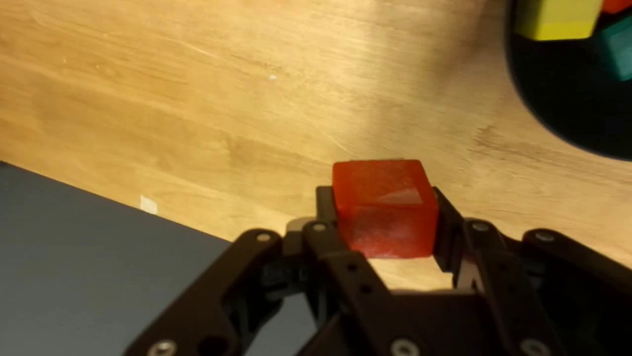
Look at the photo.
**Question:** Check whether the width of the red block is under 20 mm. Answer yes or no.
**Answer:** No

**Question:** Give the depth of the red block relative to the camera.
**Answer:** 137 mm

